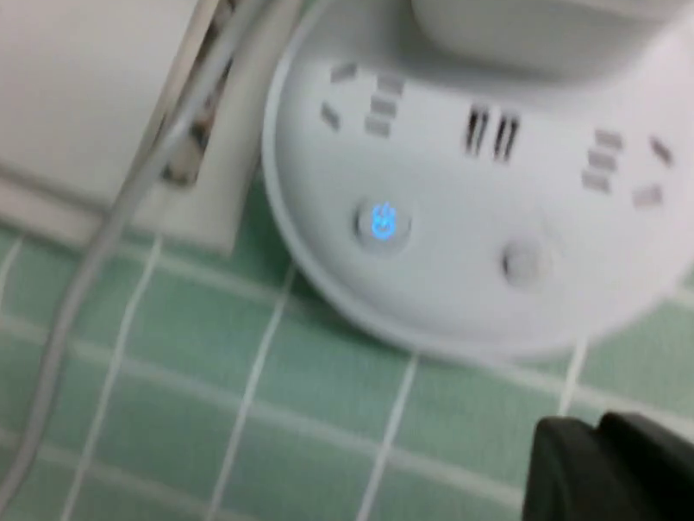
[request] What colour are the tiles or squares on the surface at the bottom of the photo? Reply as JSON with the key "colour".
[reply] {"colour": "green"}
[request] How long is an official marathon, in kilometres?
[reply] About 42.2 km
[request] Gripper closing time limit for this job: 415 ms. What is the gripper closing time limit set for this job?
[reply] 415 ms
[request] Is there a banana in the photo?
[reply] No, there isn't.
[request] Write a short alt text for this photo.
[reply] Rounded grey appliance base with buttons and a cable
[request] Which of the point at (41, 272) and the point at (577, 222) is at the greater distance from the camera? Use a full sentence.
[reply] Of the point at (41, 272) and the point at (577, 222), the camera is farther from the point at (41, 272).
